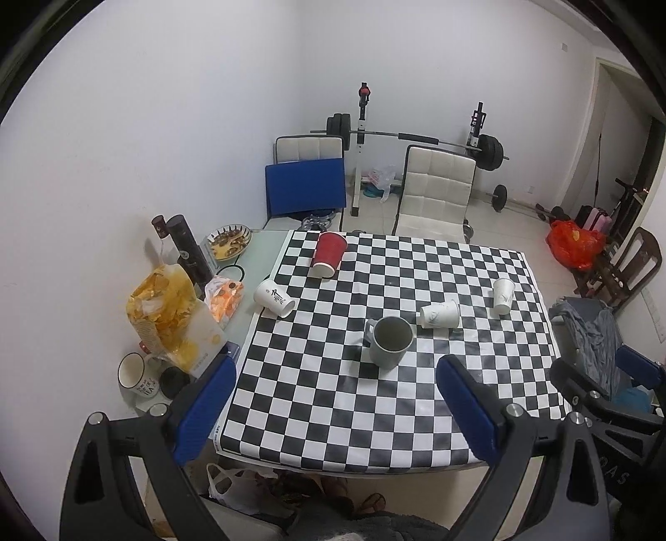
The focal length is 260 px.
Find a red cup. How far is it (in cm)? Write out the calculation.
Pixel: (329, 254)
Endpoints: (322, 278), (335, 233)
Size in the image = √((335 − 322)² + (278 − 233)²) = 47 px
True size ≈ 13.8 cm
Depth = focal length × true size / size in the image = 260 × 13.8 / 47 = 76.3 cm
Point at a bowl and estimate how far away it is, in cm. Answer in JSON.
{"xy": [228, 242], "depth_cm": 83.0}
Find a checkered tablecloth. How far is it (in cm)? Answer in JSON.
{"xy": [333, 408], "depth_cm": 49.9}
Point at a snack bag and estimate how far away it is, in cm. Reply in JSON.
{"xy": [167, 316], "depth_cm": 39.2}
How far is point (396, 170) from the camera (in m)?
2.31
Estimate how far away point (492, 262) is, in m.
0.77
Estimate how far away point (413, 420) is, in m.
0.47
